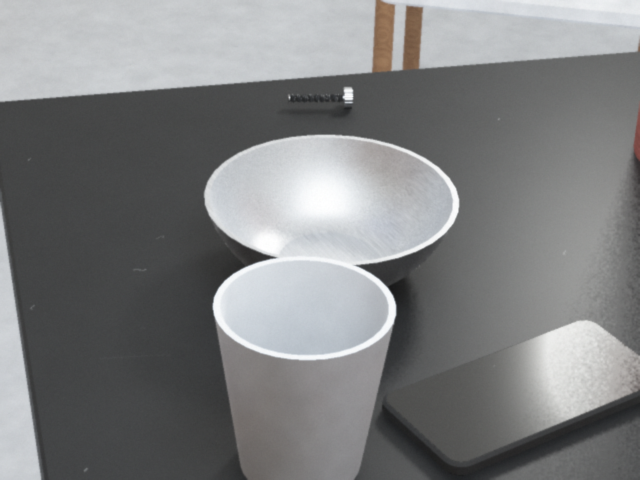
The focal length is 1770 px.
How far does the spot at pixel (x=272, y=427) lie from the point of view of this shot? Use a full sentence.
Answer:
In camera coordinates, the spot at pixel (x=272, y=427) has a depth of 32.6 inches.
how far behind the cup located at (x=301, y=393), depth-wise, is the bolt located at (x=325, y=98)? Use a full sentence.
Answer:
The offset in depth of the bolt located at (x=325, y=98) relative to the cup located at (x=301, y=393) is 15.1 inches.
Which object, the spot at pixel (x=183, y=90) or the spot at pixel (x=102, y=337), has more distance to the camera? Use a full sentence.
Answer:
Comparing the spot at pixel (x=183, y=90) with the spot at pixel (x=102, y=337), the object at greater depth is the spot at pixel (x=183, y=90).
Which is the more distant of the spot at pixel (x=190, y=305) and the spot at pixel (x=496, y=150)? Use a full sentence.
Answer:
Between the spot at pixel (x=496, y=150) and the spot at pixel (x=190, y=305), the one that lies farther from the camera is the spot at pixel (x=496, y=150).
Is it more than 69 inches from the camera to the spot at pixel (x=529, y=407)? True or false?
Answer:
false
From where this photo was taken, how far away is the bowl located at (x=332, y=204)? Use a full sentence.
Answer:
The range from the camera to the bowl located at (x=332, y=204) is 42.0 inches.
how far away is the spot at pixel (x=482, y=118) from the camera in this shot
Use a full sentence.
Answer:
The photo places the spot at pixel (x=482, y=118) at a depth of 47.0 inches.
